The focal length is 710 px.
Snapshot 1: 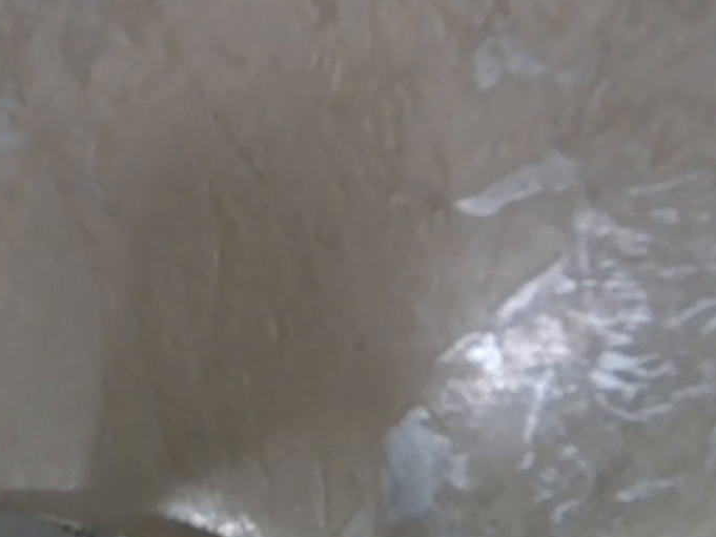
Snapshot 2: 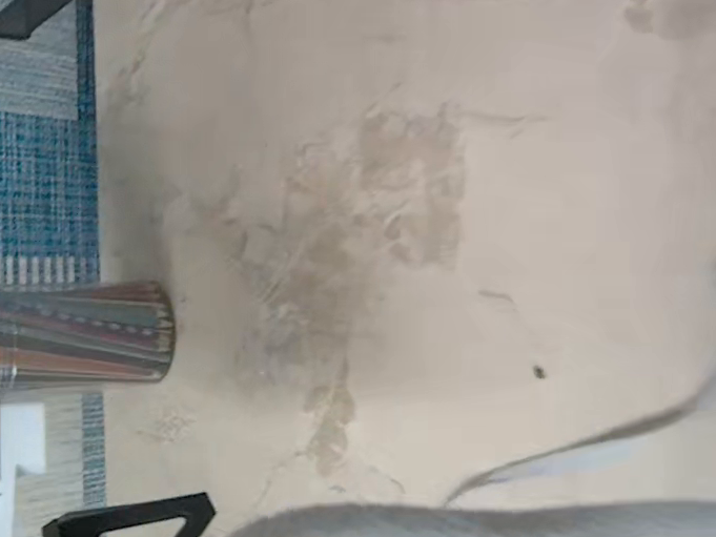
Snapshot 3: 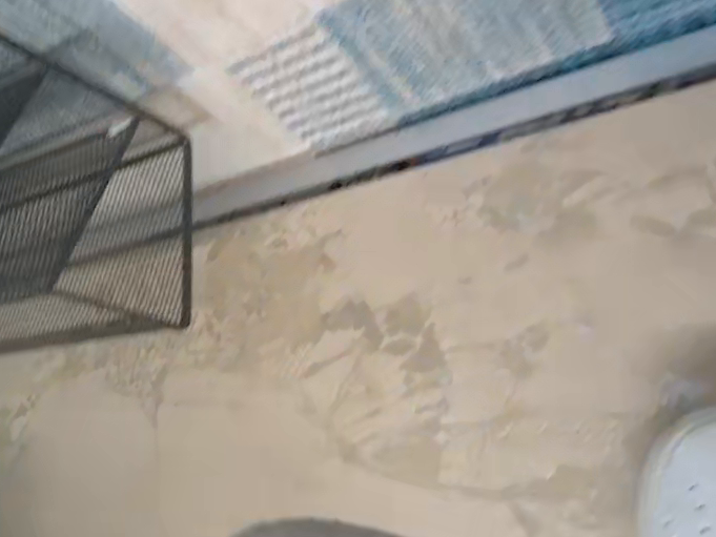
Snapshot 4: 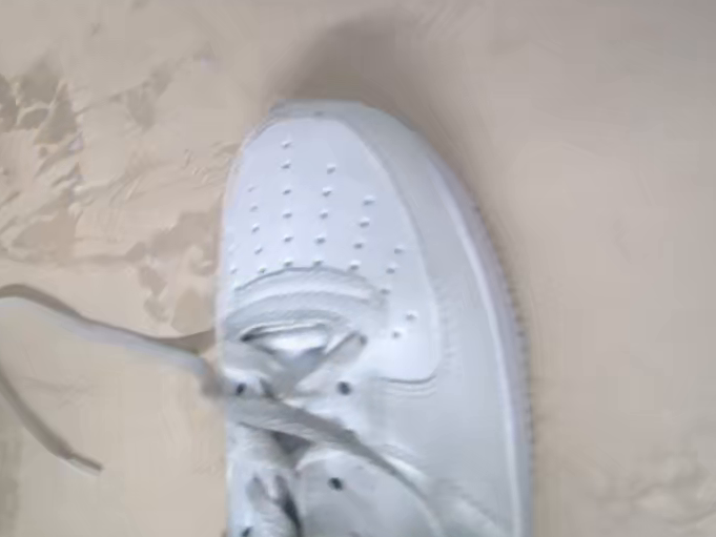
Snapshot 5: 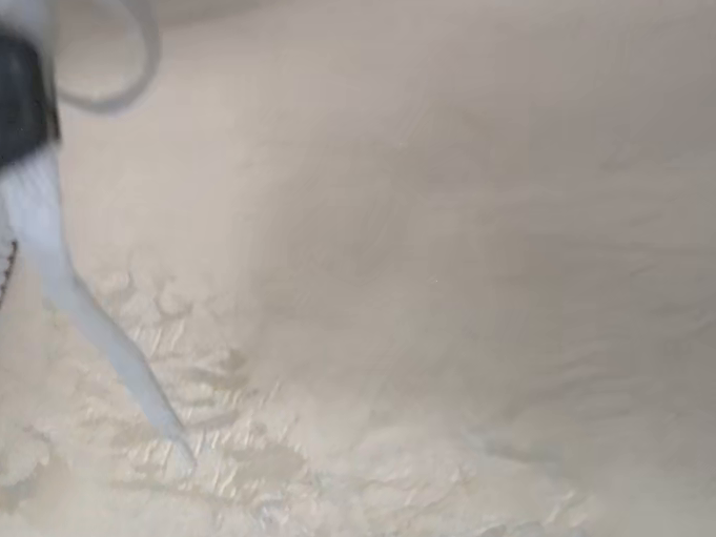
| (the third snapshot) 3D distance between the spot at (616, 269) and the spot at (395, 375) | 129 mm |
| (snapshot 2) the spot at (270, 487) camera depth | 488 mm |
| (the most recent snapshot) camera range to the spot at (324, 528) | 189 mm |
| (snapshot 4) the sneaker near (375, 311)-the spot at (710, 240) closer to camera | the sneaker near (375, 311) |
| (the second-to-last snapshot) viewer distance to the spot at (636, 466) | 253 mm |
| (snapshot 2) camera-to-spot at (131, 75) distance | 620 mm |
